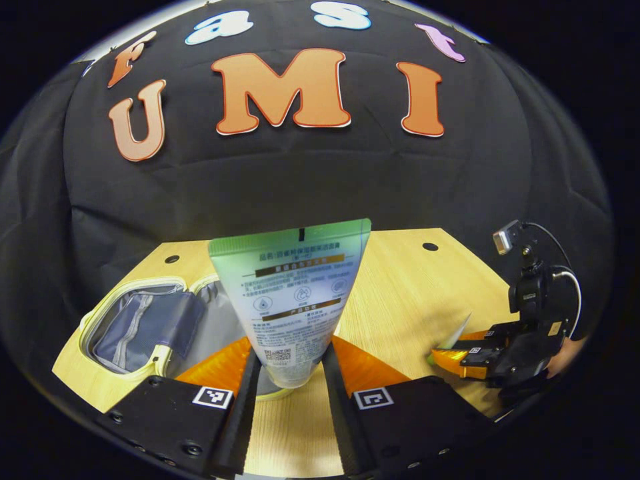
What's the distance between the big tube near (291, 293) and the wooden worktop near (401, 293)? 45.9 centimeters.
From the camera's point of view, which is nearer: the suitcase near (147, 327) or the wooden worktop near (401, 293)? The suitcase.
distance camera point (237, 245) 5.9 centimeters.
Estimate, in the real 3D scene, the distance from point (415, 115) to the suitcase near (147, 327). 93.2 centimeters.
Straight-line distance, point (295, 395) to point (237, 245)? 31.7 centimeters.
